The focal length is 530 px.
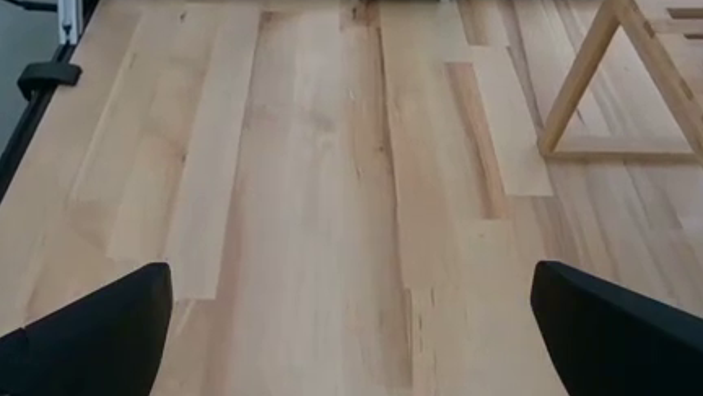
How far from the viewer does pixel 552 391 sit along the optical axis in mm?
360

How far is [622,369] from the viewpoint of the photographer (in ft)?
0.276

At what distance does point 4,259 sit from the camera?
0.389 meters

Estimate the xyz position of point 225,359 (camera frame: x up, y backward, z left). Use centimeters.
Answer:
(-11.0, -35.6, 8.7)

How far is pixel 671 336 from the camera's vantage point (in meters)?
0.075

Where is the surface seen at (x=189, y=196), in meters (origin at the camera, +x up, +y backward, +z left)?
(0.001, -0.438, 0.138)

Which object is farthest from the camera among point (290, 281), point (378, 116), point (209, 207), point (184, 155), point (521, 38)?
point (521, 38)

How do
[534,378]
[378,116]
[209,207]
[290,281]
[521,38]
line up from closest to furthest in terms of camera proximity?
[534,378], [290,281], [209,207], [378,116], [521,38]

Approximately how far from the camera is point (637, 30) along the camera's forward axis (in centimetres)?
34.2

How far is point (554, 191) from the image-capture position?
46.5 cm

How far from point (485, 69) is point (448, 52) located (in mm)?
44

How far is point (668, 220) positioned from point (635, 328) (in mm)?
432

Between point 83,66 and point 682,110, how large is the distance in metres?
0.526

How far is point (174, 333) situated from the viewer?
36.4cm

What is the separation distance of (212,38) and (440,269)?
0.359 meters

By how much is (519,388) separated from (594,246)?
0.459 ft

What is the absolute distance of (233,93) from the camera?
0.518 m

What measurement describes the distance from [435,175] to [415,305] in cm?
12.8

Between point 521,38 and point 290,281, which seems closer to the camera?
point 290,281

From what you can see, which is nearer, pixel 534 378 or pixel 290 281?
pixel 534 378

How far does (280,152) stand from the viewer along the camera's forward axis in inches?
18.66

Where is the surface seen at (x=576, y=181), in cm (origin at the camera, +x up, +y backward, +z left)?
(1.4, -47.4, -19.4)
